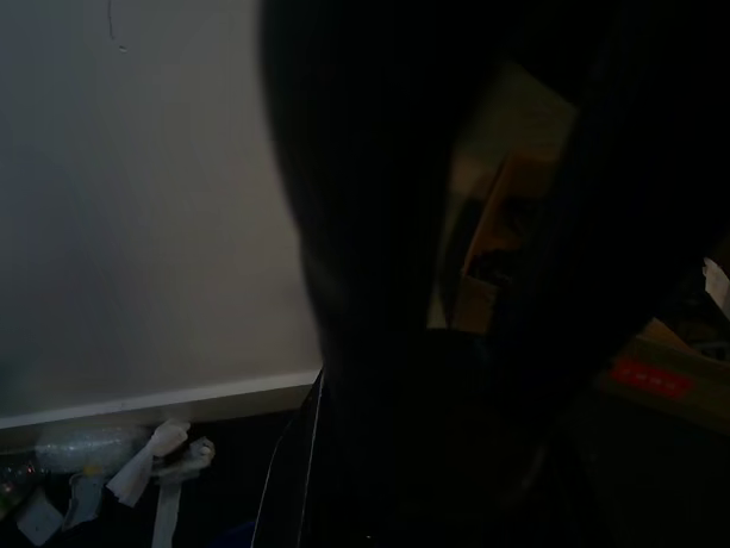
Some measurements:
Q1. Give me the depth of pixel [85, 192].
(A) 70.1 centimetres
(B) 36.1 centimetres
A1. B

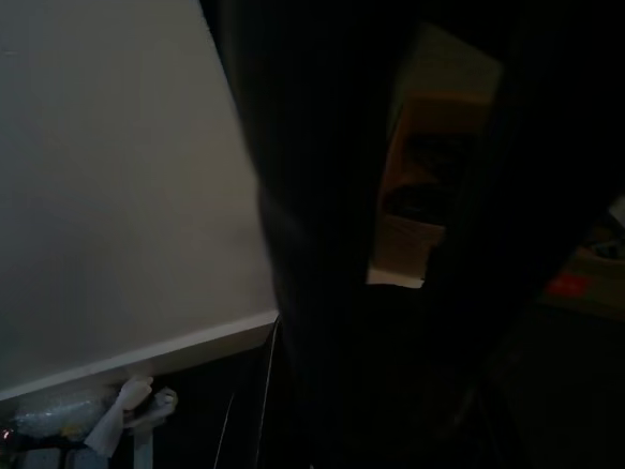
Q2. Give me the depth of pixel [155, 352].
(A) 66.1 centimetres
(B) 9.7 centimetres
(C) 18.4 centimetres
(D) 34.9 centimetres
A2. A

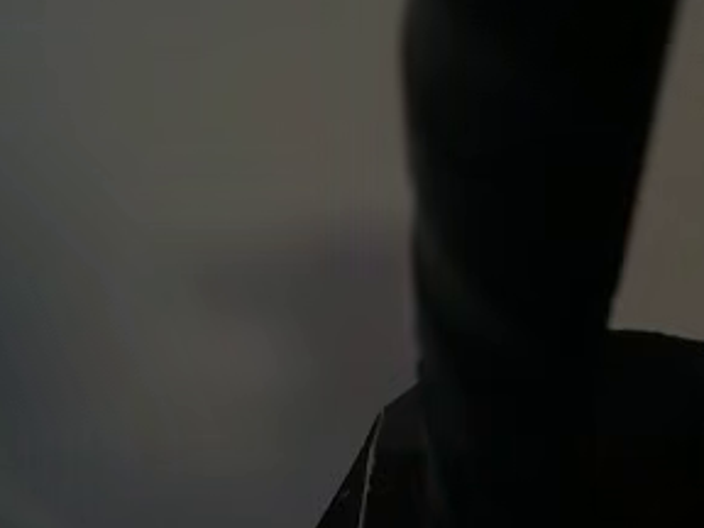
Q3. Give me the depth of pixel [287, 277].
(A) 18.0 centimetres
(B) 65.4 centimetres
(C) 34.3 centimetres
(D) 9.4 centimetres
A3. C

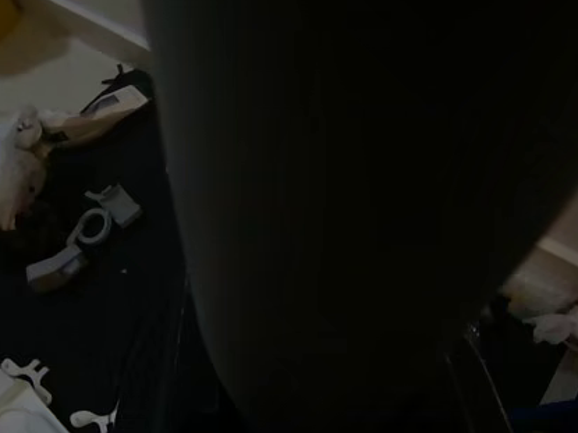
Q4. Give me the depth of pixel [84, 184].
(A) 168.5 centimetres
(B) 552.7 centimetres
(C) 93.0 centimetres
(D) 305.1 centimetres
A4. C

